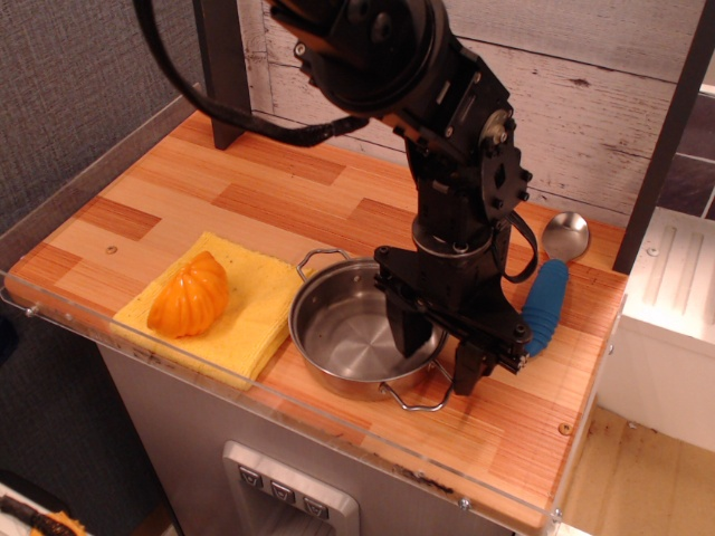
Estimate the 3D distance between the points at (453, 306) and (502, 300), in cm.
2.8
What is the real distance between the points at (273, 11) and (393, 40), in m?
0.037
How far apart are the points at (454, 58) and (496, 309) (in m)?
0.155
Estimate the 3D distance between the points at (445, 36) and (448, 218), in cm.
11.7
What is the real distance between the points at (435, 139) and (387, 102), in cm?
3.9
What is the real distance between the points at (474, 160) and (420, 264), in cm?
8.6
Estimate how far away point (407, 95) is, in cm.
21.5
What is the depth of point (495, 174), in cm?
29.3
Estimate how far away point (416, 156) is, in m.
0.317
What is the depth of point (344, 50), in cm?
19.2
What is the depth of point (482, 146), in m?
0.276
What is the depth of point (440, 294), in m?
0.357
